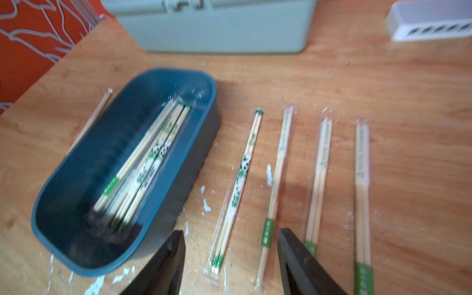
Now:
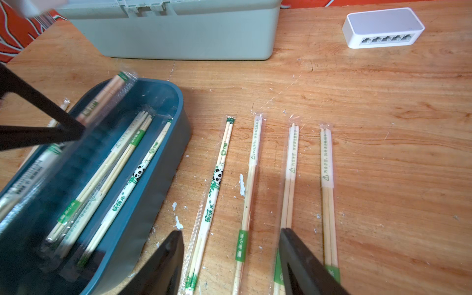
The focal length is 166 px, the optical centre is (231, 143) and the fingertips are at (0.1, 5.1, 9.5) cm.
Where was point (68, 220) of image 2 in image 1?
[110, 194]
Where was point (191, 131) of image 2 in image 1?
[220, 121]
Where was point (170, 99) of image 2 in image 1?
[203, 89]
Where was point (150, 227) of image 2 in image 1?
[180, 207]
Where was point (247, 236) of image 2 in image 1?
[273, 225]
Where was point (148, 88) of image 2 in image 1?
[182, 78]
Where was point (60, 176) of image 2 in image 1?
[104, 155]
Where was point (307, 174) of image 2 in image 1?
[340, 169]
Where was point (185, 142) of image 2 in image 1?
[214, 131]
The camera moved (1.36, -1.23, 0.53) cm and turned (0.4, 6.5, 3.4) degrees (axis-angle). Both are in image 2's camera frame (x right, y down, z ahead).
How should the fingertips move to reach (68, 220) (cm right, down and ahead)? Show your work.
In image 1: (110, 194)
Lens distortion: small
Without the rotation = (110, 194) rotated by (-0.4, -6.5, -3.4) degrees = (82, 209)
Disparity in x = 82 - 68 = 14 px
Pixels from centre = 82 - 231 = -149 px
Depth = (focal length · move right - pixels from centre · move ahead) / disparity = (166 · 1.36 - (-149) · 0.53) / 14 = (225.76 - (-78.97)) / 14 = 304.73 / 14 = 21.8 cm
Right of the camera ≈ -21.5 cm
Down from the camera ≈ 9.5 cm
Offset = (right, down, depth) - fingertips = (-21.5, 9.5, 21.8) - (0.1, 5.1, 9.5) = (-21.6, 4.4, 12.3) cm
Would closing now pinch that exact spot? no
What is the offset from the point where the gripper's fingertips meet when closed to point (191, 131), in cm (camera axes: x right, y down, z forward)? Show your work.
In image 1: (220, 121)
Lens distortion: small
Without the rotation = (220, 121) rotated by (-0.4, -6.5, -3.4) degrees = (200, 123)
Disparity in x = 200 - 191 = 9 px, too small to triangulate
Depth ≈ 26.0 cm
Right of the camera = (x - centre x) · depth / focal length = (191 - 231) · 26.0 / 166 = -6.3 cm
Down from the camera = (y - centre y) · depth / focal length = (131 - 143) · 26.0 / 166 = -1.9 cm
Offset = (right, down, depth) - fingertips = (-6.3, -1.9, 26.0) - (0.1, 5.1, 9.5) = (-6.4, -7.0, 16.5) cm
Would closing now pinch that exact spot? no
